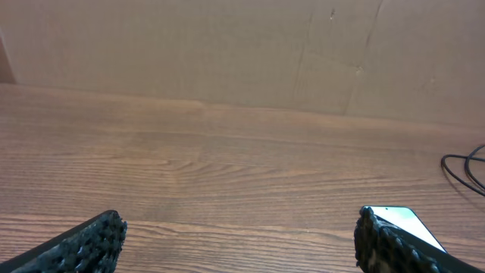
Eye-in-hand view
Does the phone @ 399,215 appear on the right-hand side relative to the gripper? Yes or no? Yes
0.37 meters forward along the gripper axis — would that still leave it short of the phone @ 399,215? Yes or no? No
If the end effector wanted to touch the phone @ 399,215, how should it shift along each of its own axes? 0.212 meters right, then 0.169 meters down, then 0.180 meters forward
